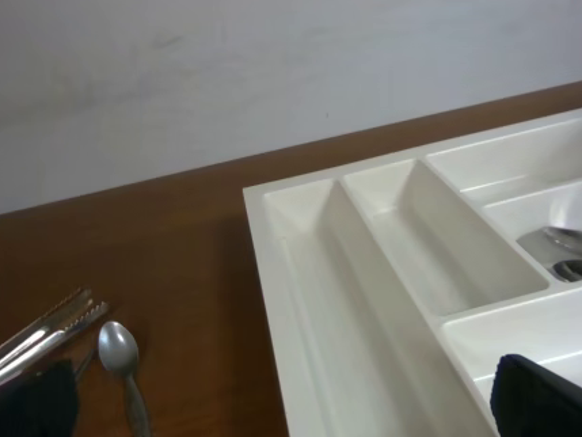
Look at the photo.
* **point column 288, row 307 depth from viewpoint (inches):** 11
* **deeper of point column 15, row 402 and point column 167, row 57:** point column 167, row 57
* **point column 133, row 211 distance to camera (inches):** 21
* **depth at point column 251, row 42 (inches):** 22
* **3D dist point column 251, row 42 to point column 167, row 57 (inches):** 4
* **point column 562, row 3 distance from viewpoint (inches):** 23
* **distance from point column 311, row 293 to point column 288, row 307 (inches):** 3
* **measured distance point column 562, row 3 to point column 15, row 402 (inches):** 29
